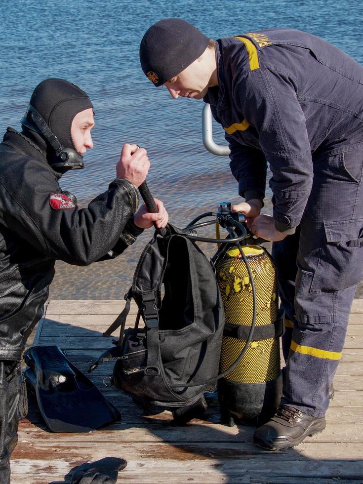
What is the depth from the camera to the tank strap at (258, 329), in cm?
311.3
